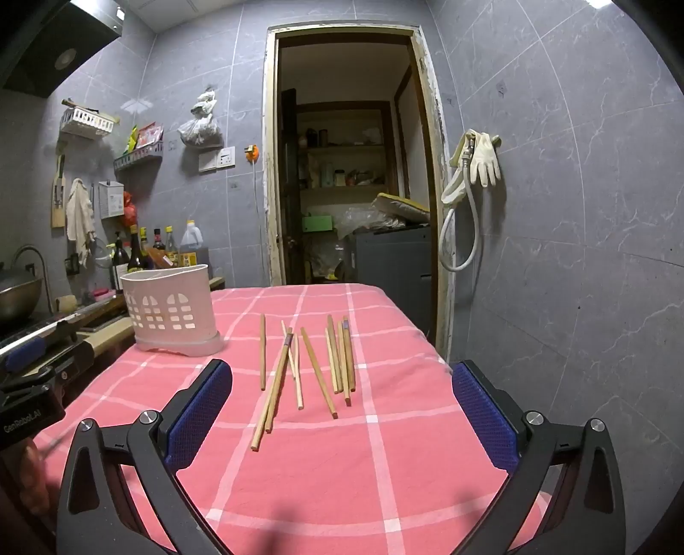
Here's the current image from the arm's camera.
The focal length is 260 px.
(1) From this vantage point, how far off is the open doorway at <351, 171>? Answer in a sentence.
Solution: Along the camera's viewing axis, the open doorway at <351, 171> is 219.6 cm out.
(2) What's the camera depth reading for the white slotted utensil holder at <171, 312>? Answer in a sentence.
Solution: The z-distance from the camera to the white slotted utensil holder at <171, 312> is 32.9 cm.
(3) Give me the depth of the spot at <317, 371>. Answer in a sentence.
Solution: The camera is separated from the spot at <317, 371> by 29.3 cm.
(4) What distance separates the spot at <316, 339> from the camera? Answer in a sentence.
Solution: In camera coordinates, the spot at <316, 339> has a depth of 39.3 cm.
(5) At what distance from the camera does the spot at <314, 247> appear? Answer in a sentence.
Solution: The spot at <314, 247> is at a depth of 229.2 cm.
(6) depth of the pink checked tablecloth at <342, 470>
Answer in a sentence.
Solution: The distance between the lens and the pink checked tablecloth at <342, 470> is 15.3 cm.
